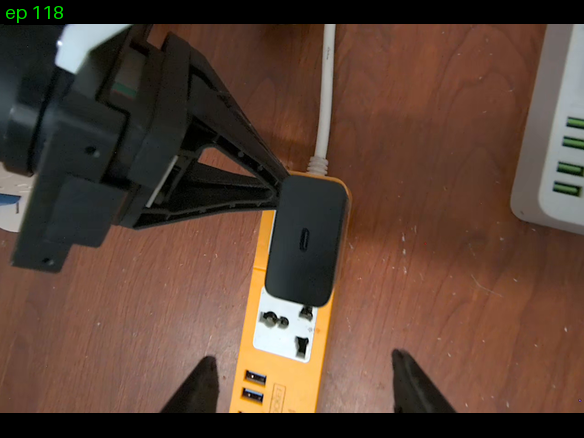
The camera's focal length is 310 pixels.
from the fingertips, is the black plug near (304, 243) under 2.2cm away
No

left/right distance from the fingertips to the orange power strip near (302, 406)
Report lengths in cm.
Left 0.6cm

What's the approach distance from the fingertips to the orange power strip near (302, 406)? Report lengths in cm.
4.1cm

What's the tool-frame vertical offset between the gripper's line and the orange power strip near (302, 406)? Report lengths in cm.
Down 8.0cm

